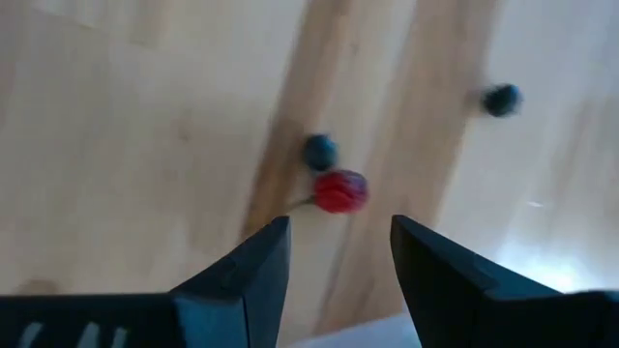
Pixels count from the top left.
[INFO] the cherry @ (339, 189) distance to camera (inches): 4.9
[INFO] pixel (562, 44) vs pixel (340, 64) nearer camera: pixel (340, 64)
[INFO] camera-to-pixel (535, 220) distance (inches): 6.5
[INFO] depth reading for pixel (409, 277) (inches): 3.5
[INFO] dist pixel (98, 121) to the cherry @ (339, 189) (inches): 3.6
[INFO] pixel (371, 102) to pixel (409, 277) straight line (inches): 3.0
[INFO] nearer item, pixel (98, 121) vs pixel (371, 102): pixel (98, 121)
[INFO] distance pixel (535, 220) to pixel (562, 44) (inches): 3.6
